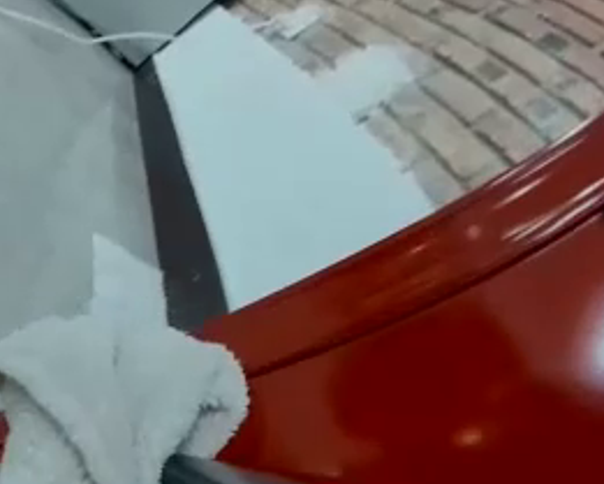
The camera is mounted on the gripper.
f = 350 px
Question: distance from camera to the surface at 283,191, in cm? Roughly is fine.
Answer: 51 centimetres

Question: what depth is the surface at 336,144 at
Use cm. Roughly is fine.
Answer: 55 centimetres

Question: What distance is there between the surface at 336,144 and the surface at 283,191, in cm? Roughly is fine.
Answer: 11 centimetres

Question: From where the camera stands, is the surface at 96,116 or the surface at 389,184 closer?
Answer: the surface at 389,184

